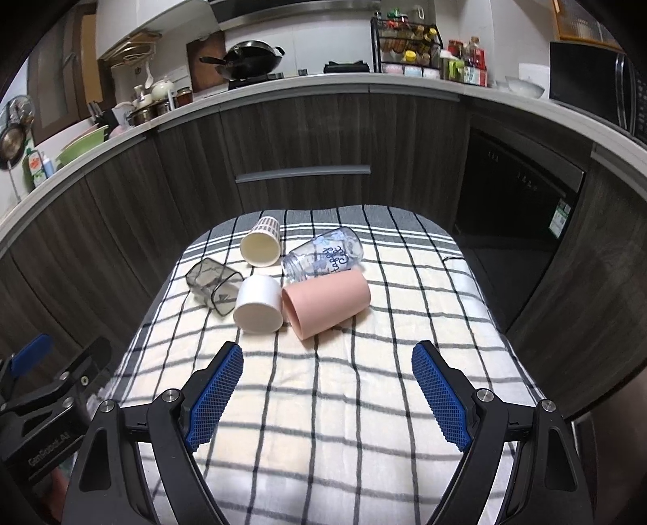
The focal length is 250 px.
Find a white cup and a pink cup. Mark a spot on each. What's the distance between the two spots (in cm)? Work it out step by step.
White cup: pixel (259, 305), depth ≈ 30.8 cm
Pink cup: pixel (315, 305), depth ≈ 30.2 cm
Gap across the image ≈ 7.2 cm
Depth gap = 30.8 - 30.2 = 0.6 cm
Distance = sqrt(gap across the image^2 + depth gap^2) = sqrt(7.2^2 + 0.6^2) = 7.2 cm
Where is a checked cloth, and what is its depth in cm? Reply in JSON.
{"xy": [328, 433], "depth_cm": 23.9}
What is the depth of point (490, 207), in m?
0.71
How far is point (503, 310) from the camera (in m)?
0.66
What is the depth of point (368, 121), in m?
0.81
